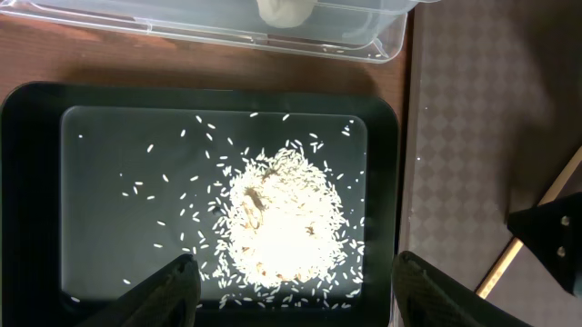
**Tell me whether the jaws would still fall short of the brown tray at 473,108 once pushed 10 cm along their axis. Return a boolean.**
True

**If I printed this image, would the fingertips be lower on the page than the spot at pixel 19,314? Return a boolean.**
False.

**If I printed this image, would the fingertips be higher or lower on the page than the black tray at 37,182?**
In the image, the fingertips appear lower than the black tray at 37,182.

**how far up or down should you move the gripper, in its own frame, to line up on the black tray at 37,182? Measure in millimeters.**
The TCP, moving up or down in the gripper's frame to center on the black tray at 37,182, needs to go 34 mm down.

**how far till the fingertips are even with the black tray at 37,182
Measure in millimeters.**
Estimated 115 mm.

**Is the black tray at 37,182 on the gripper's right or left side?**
It's left for the black tray at 37,182.

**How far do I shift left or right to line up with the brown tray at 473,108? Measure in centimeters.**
15.6 cm right to line up with the brown tray at 473,108.

